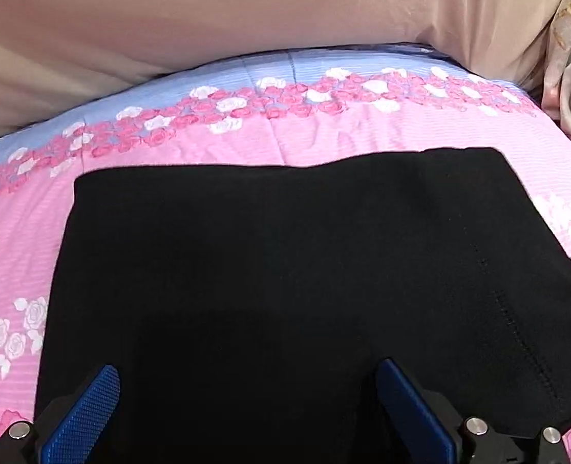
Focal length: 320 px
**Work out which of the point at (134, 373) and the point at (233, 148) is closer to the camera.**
The point at (134, 373), by the look of it.

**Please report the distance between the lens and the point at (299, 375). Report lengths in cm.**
About 11.0 cm from the camera.

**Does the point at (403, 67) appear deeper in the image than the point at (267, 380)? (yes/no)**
Yes

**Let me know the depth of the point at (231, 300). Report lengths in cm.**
Its depth is about 12.9 cm.

